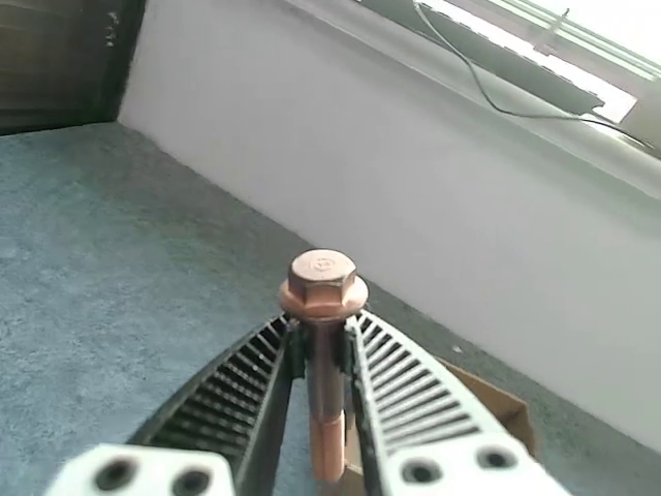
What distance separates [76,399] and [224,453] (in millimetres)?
280

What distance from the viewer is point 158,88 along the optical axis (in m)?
0.601

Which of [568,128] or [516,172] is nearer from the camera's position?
[568,128]

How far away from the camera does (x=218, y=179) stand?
1.999 feet

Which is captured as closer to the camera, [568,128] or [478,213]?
[568,128]

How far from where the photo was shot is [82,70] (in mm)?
583

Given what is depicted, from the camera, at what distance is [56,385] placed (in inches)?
12.23

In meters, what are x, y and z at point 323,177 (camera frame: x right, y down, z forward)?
(-0.009, -0.084, 0.551)

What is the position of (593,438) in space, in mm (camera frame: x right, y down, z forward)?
(273, 198, 486)

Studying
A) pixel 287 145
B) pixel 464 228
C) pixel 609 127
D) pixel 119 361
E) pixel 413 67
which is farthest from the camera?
pixel 287 145

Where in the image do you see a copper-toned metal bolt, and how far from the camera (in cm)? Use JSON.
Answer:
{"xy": [322, 352], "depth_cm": 11.8}

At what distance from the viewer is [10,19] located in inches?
18.92

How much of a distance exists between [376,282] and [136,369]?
0.990 feet

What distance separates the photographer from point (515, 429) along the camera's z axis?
16.10 inches

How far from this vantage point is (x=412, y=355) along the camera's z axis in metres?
0.102

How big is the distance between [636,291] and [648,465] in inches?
7.46

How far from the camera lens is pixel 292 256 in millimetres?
548

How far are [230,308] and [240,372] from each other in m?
0.347
